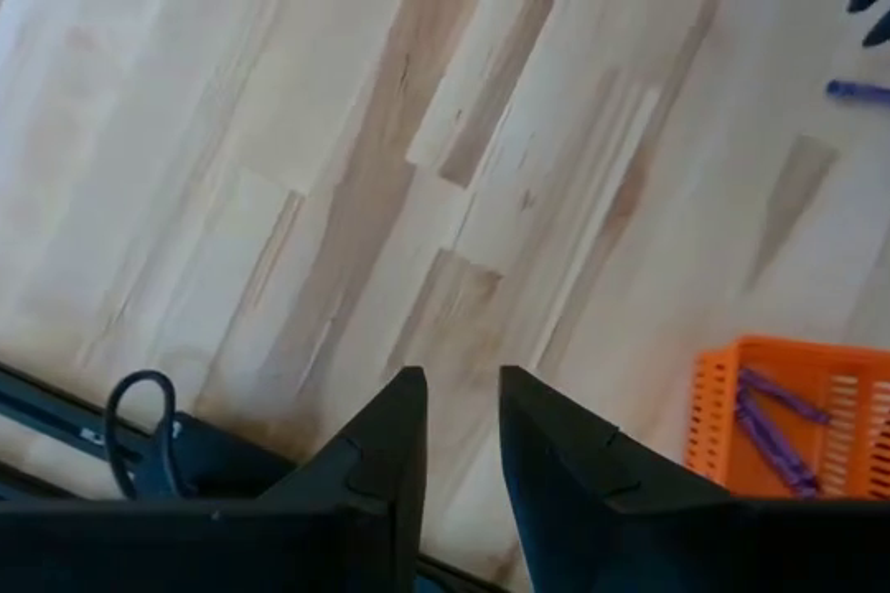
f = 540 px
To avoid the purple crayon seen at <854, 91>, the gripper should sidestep left.
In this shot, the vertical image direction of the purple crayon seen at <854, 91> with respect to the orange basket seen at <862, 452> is up.
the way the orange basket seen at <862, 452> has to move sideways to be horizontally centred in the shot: left.
